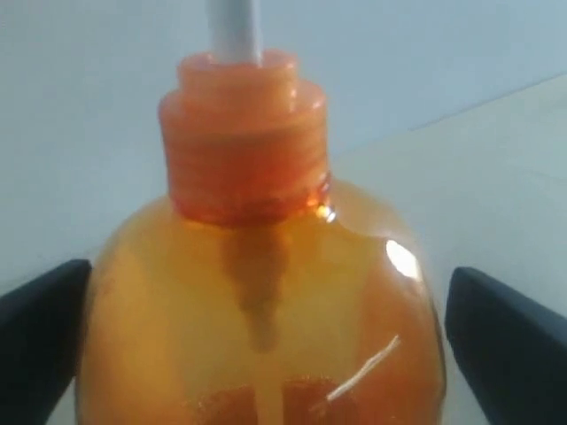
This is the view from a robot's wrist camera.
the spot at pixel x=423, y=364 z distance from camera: 299 millimetres
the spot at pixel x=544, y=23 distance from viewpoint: 751 millimetres
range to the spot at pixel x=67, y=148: 388 millimetres
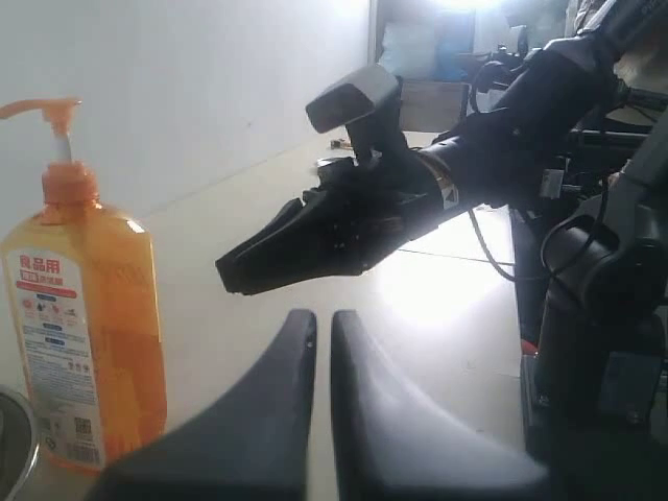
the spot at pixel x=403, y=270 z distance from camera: 766 millimetres
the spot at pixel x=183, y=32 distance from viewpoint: 1011 millimetres
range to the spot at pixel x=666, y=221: 388 millimetres
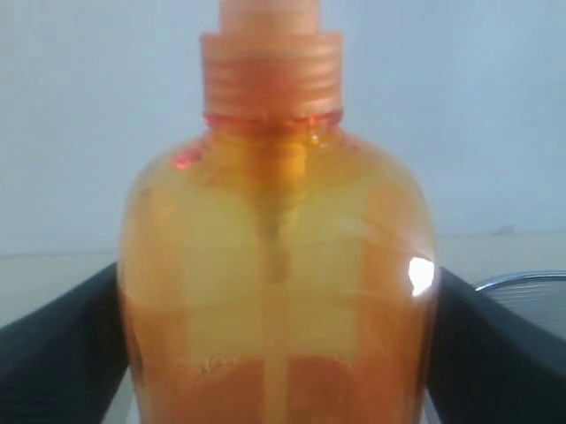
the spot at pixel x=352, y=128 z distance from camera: 441 millimetres
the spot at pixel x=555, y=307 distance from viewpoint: 277 millimetres
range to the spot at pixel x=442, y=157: 454 millimetres
